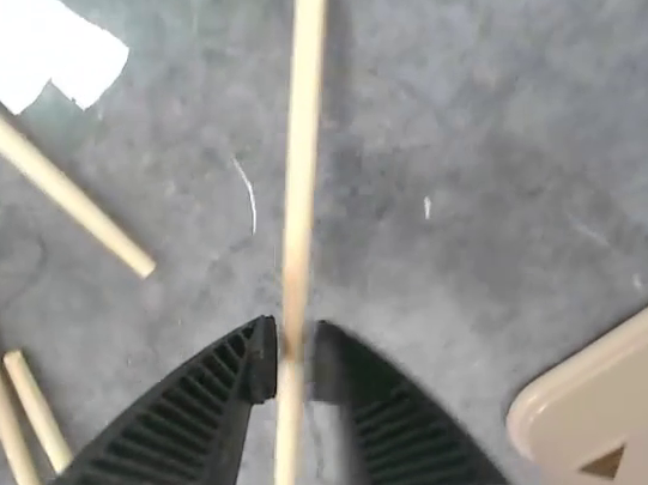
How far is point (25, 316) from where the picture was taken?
148 millimetres

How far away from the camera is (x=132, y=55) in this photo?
11.7cm

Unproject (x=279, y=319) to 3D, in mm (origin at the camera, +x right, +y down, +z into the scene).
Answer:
(-12, 21, 148)

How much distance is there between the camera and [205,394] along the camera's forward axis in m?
0.100

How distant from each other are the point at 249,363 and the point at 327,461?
7.8 centimetres

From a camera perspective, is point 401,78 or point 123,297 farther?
point 123,297

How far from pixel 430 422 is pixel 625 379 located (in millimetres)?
79

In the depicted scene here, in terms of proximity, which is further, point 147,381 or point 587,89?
point 147,381

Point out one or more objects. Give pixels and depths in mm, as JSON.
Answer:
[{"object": "single chopstick", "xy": [303, 139], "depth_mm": 122}]

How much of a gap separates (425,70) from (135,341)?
0.345 feet

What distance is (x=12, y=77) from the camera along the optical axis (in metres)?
0.119

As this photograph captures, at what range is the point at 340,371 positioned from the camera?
4.30 inches

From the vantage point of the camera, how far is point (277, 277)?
14.3 centimetres

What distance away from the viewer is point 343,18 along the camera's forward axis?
11.4 cm

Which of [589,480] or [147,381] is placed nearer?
[589,480]

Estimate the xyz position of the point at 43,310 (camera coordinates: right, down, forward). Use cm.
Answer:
(-7.6, 1.9, 14.7)

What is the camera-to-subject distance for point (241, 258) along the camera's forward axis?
14.0cm

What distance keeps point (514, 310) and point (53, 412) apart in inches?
5.49
